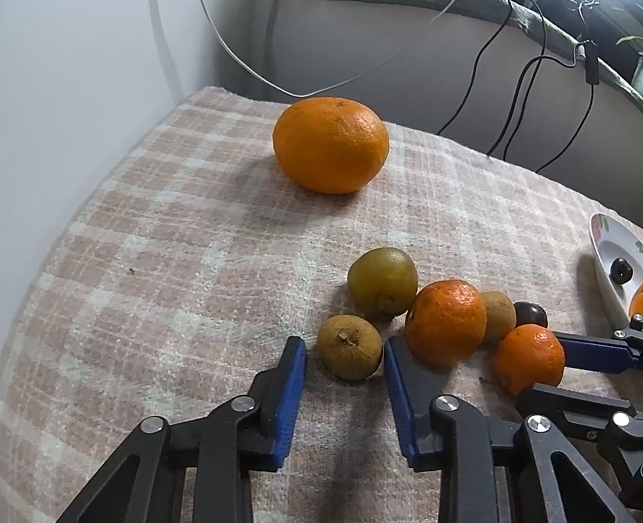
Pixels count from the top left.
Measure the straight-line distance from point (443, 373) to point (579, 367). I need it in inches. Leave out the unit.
3.2
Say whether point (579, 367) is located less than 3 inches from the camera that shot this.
no
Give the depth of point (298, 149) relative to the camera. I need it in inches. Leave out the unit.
6.6
